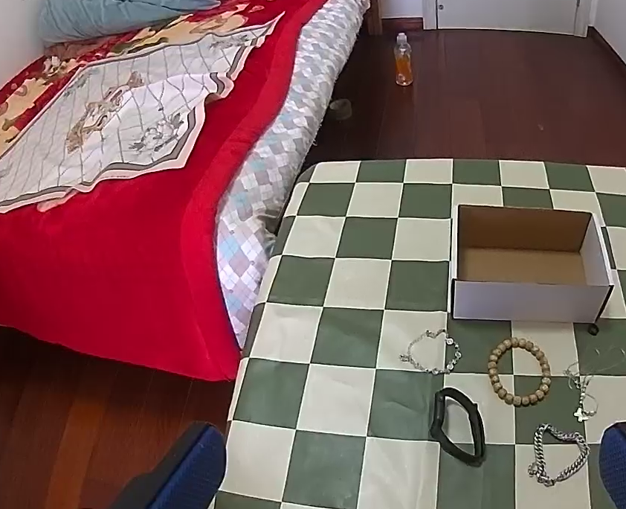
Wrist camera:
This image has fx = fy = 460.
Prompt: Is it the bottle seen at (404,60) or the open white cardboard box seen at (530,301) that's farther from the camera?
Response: the bottle

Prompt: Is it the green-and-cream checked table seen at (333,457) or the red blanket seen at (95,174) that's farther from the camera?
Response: the red blanket

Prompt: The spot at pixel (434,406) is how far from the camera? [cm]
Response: about 43.6 cm

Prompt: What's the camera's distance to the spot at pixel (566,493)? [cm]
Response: about 34.3 cm

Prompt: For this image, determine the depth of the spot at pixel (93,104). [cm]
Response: about 119.1 cm

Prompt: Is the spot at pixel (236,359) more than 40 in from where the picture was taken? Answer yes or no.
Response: no

